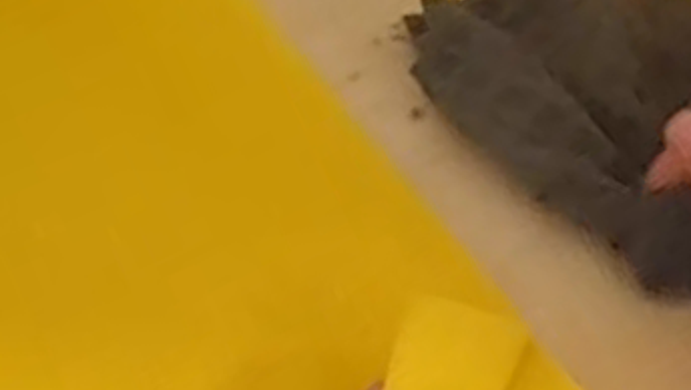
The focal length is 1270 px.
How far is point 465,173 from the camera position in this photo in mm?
416

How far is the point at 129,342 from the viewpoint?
14.50 inches

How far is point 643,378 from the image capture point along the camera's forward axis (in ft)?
1.259

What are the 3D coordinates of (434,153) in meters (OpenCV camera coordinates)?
(0.030, -0.014, 0.422)

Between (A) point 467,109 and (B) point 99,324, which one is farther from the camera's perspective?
(A) point 467,109

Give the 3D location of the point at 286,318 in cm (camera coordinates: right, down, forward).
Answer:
(-1.7, 3.5, 36.5)

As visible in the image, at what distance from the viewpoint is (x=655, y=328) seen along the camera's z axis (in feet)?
1.267

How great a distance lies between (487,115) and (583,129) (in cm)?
3.1

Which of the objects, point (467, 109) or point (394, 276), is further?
point (467, 109)

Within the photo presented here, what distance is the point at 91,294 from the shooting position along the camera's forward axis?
14.85 inches

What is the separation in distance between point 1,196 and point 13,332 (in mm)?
48

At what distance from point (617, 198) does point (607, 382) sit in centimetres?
5.6

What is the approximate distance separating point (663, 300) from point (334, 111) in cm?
11.6

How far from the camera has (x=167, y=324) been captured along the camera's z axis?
1.210 feet

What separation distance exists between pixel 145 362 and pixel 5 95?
0.361 ft

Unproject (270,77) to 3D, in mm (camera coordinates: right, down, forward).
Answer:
(-24, -37, 404)

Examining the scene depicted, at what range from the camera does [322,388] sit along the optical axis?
35.5 cm

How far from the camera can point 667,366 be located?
382mm

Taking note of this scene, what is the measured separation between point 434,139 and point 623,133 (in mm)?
62

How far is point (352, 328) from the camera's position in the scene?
1.188 feet
